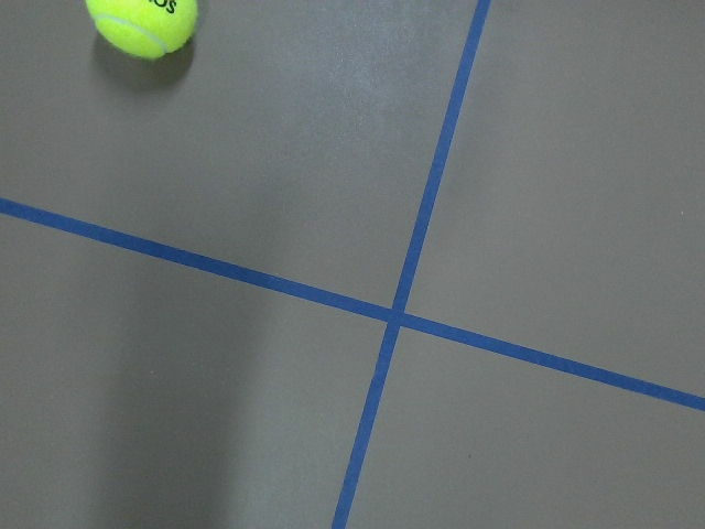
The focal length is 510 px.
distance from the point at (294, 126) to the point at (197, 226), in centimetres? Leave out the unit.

10.2

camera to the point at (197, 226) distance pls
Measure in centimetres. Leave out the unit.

36.5

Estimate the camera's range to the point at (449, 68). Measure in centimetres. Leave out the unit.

39.2

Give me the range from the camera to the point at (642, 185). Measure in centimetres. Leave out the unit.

40.7

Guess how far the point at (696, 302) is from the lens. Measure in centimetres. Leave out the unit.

40.9

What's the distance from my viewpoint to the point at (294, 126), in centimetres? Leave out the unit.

37.6

